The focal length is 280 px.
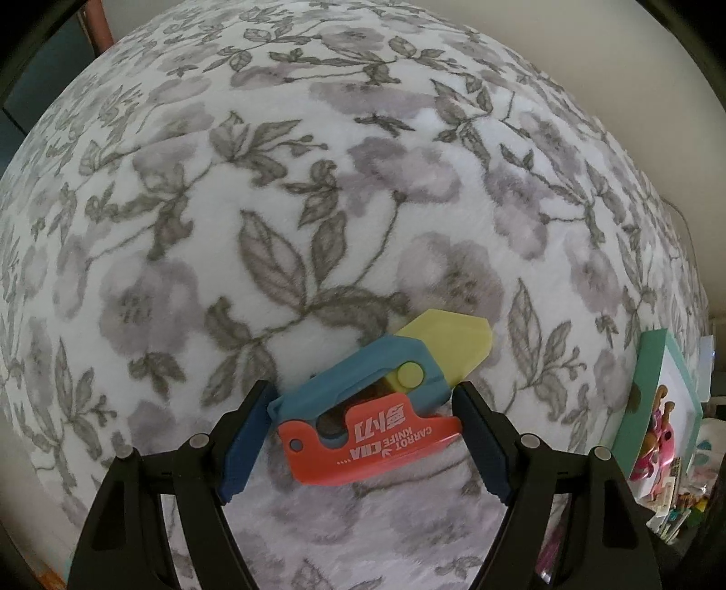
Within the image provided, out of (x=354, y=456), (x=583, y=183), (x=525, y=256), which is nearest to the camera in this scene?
(x=354, y=456)

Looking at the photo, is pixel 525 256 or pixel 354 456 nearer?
pixel 354 456

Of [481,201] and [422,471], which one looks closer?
[422,471]

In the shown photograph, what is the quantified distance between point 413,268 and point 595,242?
6.62 inches

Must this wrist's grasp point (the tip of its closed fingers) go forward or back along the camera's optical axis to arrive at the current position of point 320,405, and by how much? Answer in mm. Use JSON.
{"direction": "back", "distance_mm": 28}

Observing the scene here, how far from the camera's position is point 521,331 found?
0.14 meters

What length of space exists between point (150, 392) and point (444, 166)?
0.689ft

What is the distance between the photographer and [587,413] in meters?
0.14

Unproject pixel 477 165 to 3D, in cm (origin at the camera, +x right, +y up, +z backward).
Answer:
(7.6, 9.6, -15.3)

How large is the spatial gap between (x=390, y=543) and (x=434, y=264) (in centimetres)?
15.4

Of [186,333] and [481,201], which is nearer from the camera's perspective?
[186,333]

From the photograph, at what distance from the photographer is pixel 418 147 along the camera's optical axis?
0.15 meters

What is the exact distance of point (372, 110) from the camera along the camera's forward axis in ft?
0.49

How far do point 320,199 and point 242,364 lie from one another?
0.09 m

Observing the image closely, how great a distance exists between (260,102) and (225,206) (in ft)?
0.28

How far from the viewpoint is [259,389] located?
0.347ft

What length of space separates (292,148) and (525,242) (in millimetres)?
151

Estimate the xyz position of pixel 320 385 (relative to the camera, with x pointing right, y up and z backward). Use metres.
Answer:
(-0.016, -0.029, -0.107)

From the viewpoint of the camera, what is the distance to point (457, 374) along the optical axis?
11.7 cm

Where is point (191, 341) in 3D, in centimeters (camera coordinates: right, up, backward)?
(-8.2, -1.4, -11.7)

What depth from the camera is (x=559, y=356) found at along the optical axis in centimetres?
14.2

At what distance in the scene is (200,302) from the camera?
12.1cm

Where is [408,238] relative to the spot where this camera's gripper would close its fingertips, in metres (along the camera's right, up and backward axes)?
(0.024, 0.073, -0.008)

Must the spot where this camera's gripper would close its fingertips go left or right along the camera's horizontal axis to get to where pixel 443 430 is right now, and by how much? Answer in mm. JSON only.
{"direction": "right", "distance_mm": 33}

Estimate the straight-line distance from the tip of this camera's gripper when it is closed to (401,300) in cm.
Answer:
4.5

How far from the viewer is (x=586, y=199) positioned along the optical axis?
167mm

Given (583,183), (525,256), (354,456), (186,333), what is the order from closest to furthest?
(354,456)
(186,333)
(525,256)
(583,183)
